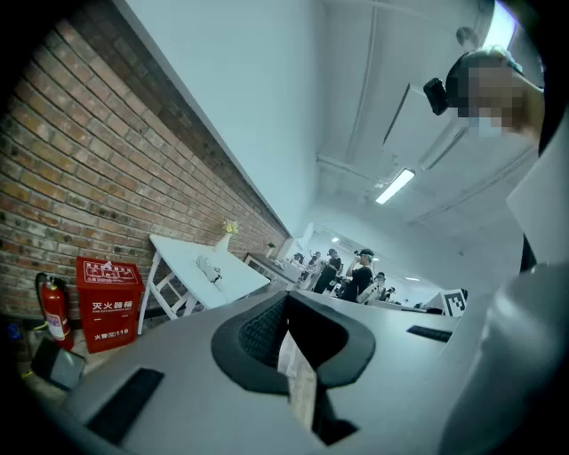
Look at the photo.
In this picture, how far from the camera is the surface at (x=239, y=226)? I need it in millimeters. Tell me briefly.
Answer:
The surface at (x=239, y=226) is at a depth of 1411 mm.
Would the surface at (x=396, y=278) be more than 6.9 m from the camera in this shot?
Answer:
no
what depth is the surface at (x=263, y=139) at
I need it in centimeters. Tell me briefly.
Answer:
The surface at (x=263, y=139) is at a depth of 90.2 cm.
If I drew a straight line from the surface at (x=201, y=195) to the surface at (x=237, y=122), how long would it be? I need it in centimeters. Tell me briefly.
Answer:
The distance separating the surface at (x=201, y=195) and the surface at (x=237, y=122) is roughly 53.0 cm.
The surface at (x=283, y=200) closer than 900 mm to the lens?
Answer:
no
